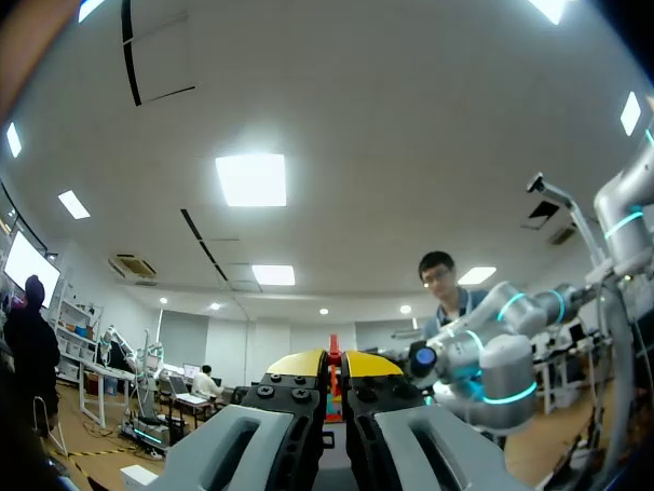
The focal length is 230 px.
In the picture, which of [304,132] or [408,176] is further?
[408,176]

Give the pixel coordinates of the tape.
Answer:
(335,353)

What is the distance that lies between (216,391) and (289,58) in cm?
512.7

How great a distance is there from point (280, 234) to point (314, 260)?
2.329 feet

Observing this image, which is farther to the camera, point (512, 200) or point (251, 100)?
point (512, 200)

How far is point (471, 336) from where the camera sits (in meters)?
0.367

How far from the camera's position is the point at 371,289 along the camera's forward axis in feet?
13.227

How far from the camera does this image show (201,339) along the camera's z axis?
481.5 cm

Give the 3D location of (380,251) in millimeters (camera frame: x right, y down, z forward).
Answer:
(710, 85, 2992)

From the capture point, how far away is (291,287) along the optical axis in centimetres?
380.2

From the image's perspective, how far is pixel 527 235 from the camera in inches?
107.71

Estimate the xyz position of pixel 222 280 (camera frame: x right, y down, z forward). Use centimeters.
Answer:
(-173.3, 56.0, 349.4)

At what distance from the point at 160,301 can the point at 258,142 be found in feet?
16.148

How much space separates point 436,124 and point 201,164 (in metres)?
1.968

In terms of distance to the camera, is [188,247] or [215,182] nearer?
[215,182]

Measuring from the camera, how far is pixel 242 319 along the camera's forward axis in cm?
511.2

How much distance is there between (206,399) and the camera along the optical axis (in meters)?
1.833

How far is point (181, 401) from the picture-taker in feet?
4.962
